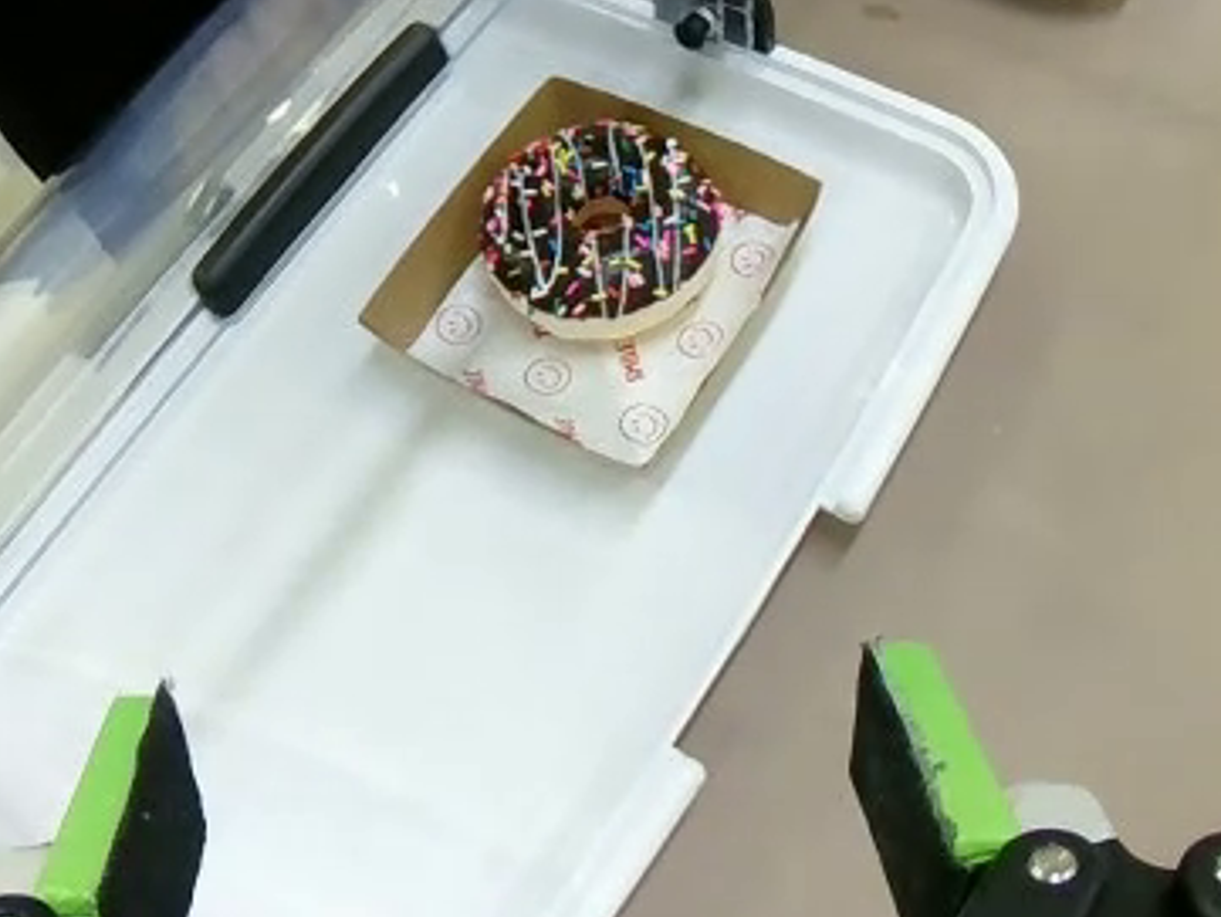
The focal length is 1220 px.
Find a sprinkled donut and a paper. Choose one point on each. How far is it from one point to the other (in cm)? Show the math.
Sprinkled donut: at (603, 218), depth ≈ 47.9 cm
Paper: at (610, 397), depth ≈ 46.2 cm
Offset in the image plane ≈ 6.9 cm
Depth offset = 47.9 - 46.2 = 1.7 cm
Distance = √(offset in the image plane² + depth offset²) = √(6.9² + 1.7²) = 7.1 cm
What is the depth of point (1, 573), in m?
0.272
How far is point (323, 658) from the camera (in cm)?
43.3
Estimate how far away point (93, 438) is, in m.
0.279
